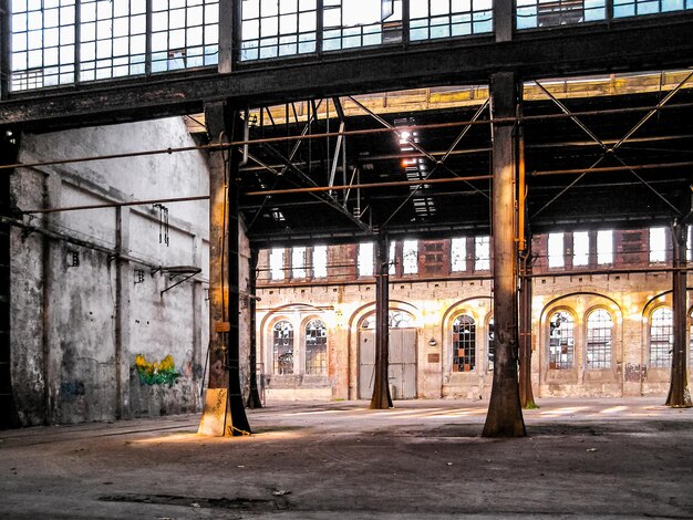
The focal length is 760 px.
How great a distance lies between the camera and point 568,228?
22516mm

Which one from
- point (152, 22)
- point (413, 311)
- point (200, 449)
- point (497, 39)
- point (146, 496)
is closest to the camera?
point (146, 496)

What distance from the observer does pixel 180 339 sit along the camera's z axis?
20.7m

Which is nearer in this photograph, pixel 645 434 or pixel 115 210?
pixel 645 434

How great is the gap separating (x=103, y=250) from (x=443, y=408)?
11.2 metres

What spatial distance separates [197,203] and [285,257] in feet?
50.1

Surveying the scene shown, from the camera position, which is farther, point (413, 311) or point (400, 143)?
point (413, 311)

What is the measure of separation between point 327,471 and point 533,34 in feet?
23.9

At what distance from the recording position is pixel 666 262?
105 feet

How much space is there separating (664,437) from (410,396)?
2512 centimetres

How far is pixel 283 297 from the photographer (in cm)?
3706

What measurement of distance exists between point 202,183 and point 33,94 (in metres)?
8.73

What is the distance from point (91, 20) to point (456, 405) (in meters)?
17.4

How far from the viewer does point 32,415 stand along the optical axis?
14.3 m

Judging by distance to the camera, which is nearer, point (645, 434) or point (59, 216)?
point (645, 434)

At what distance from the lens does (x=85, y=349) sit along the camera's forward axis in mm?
16281

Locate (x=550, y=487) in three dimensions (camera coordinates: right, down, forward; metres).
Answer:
(1.61, 1.80, 6.01)

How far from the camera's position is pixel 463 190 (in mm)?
21297

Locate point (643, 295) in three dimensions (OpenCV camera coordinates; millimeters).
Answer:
(12751, 1543, 32656)

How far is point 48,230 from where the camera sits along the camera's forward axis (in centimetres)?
1502

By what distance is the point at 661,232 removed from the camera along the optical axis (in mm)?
32969

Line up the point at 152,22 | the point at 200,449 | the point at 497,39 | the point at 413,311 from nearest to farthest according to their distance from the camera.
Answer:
1. the point at 200,449
2. the point at 497,39
3. the point at 152,22
4. the point at 413,311

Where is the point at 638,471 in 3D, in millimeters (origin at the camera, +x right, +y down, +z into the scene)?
(2614, 1899, 6820)
